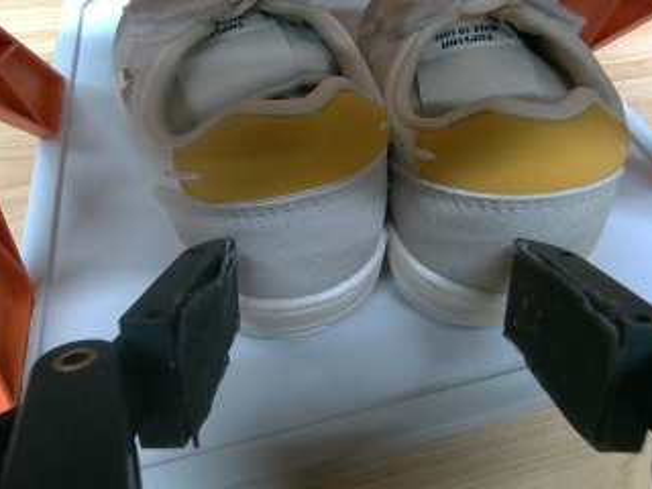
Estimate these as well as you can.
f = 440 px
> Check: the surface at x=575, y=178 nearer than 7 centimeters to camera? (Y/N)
N.
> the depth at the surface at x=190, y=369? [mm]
72 millimeters.
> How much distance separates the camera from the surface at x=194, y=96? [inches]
3.9 inches.
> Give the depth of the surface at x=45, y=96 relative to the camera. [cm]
17.7 centimeters.
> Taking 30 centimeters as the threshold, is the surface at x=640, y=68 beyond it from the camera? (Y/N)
N.
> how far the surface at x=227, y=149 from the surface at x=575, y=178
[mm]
78 millimeters.
